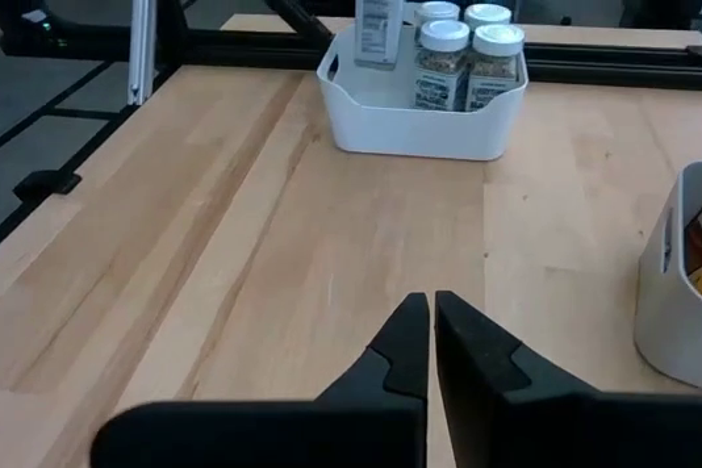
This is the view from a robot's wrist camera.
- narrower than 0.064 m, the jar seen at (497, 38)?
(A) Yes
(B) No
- (A)
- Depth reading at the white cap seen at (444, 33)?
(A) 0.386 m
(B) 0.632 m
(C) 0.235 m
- (A)
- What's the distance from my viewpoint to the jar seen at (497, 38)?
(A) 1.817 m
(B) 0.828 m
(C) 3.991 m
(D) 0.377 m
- (D)
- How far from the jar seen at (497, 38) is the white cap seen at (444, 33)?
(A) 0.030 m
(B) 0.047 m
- (B)
